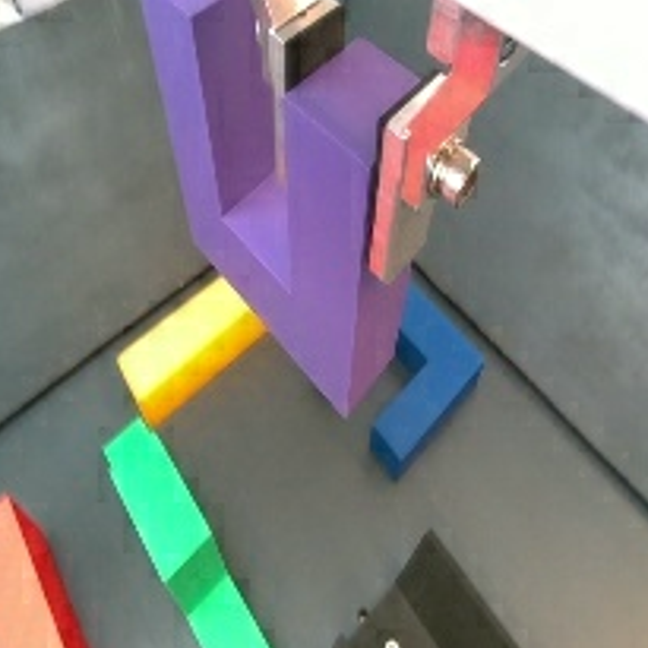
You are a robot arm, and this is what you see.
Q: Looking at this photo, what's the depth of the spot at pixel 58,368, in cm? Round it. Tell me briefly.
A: About 42 centimeters from the camera.
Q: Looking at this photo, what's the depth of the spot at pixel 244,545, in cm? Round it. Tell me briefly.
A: About 36 centimeters from the camera.
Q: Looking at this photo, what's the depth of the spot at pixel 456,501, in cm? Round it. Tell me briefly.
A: About 38 centimeters from the camera.
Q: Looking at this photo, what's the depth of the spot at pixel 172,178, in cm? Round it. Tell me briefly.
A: About 45 centimeters from the camera.
